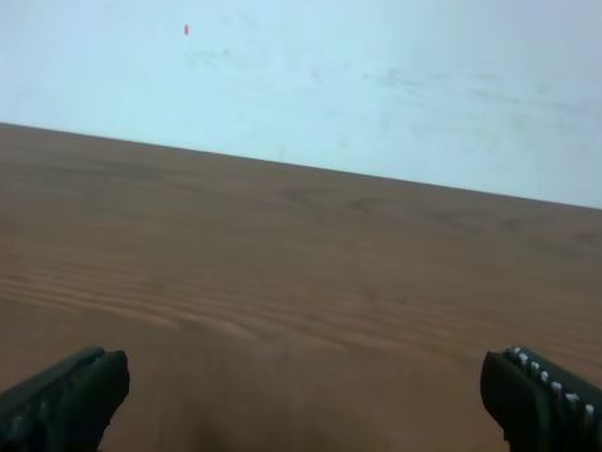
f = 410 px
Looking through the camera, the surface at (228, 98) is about 57 cm away.
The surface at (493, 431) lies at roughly 27 cm from the camera.
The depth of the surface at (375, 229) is 48 cm.
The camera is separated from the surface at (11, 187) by 46 cm.
